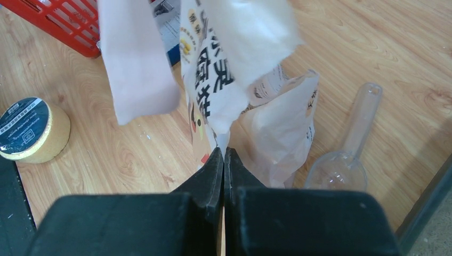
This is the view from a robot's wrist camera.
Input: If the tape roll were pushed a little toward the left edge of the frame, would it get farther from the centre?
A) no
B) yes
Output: B
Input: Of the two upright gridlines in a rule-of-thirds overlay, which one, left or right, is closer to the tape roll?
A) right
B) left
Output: B
